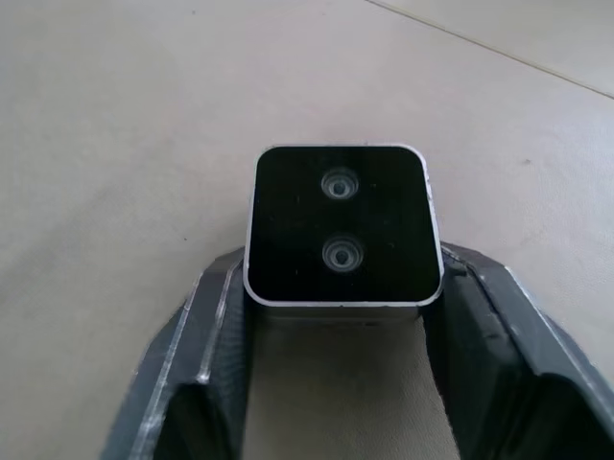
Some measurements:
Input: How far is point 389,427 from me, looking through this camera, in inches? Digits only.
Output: 3.3
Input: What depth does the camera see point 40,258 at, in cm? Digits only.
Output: 10.9
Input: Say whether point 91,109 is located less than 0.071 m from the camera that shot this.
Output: No.
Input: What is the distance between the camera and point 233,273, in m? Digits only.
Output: 0.082
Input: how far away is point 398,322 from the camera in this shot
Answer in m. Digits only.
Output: 0.092
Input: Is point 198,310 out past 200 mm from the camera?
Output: No.
